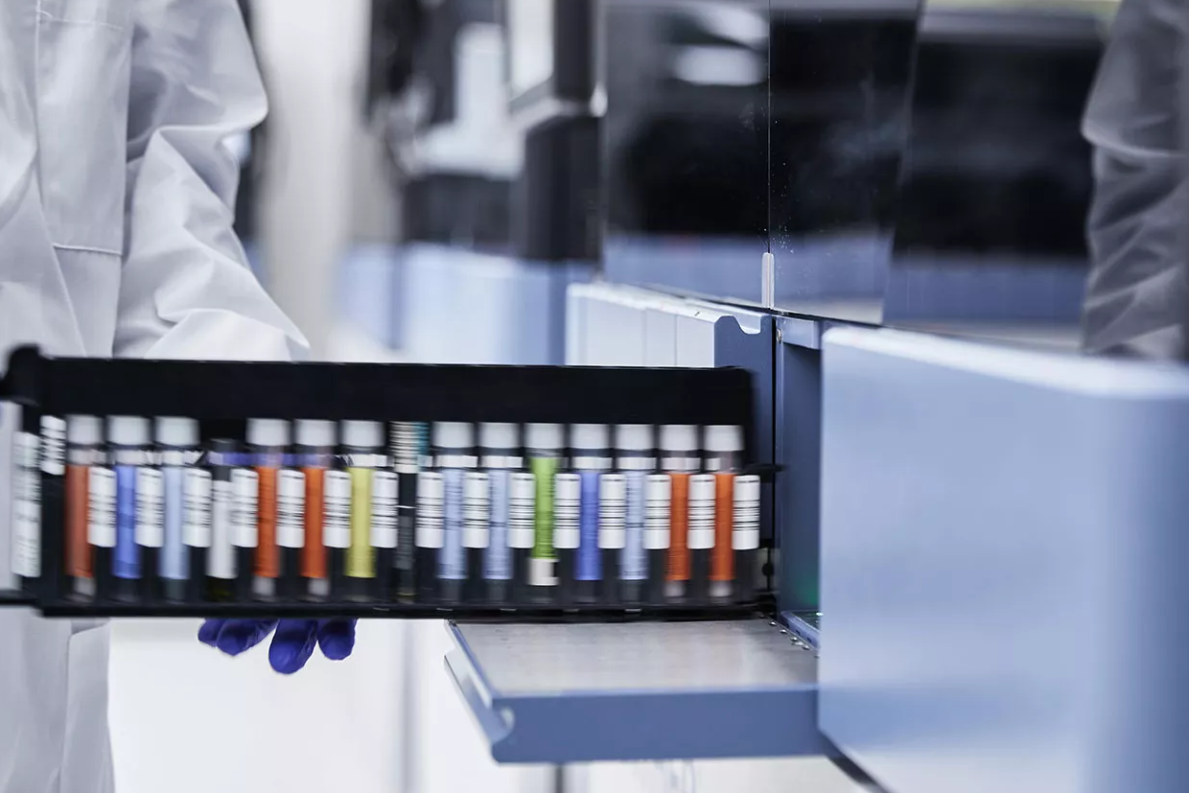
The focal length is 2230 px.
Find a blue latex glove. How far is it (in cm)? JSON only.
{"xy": [284, 640], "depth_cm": 131.0}
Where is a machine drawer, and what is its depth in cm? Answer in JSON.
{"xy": [637, 689], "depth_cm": 111.9}
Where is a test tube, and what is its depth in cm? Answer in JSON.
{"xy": [634, 510], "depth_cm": 123.6}
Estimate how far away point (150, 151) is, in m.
1.68
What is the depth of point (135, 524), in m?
1.23
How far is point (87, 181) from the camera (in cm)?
160.9
